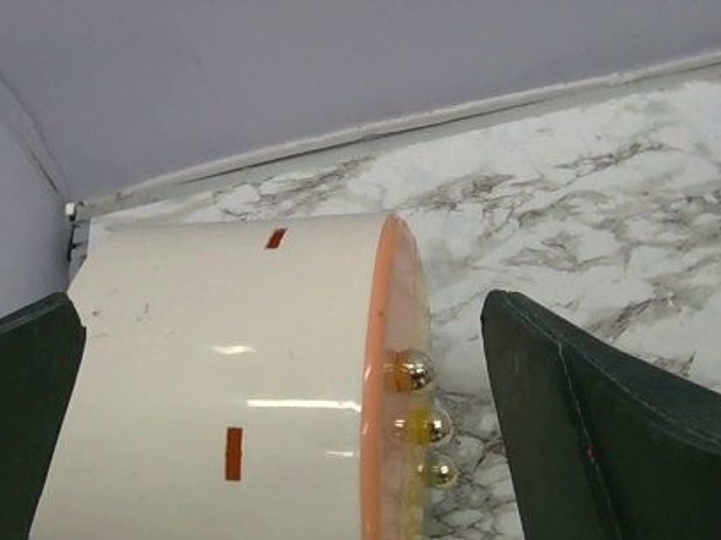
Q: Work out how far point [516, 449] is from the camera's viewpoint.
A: 0.130 m
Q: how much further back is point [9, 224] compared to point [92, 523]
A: 0.311 m
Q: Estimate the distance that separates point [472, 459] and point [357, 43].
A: 0.390 m
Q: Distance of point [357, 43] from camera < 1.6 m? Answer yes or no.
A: yes
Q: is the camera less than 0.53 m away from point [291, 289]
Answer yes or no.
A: yes
